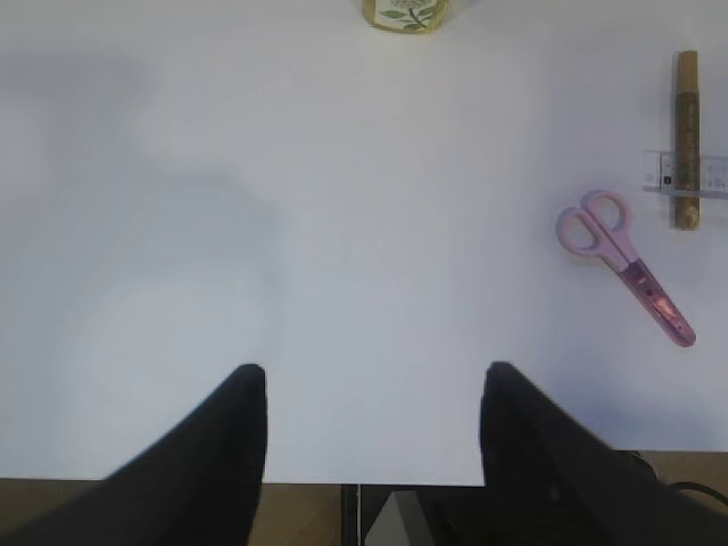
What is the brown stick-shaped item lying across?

A clear, ruler-like strip

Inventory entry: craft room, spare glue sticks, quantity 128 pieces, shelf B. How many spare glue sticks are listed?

The entry lists 128 pieces.

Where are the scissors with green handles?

The scissors on the right side of the table have pink handles, not green ones.

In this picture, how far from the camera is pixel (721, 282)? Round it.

0.40 metres.

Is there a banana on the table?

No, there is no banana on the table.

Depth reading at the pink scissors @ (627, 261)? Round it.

0.39 metres.

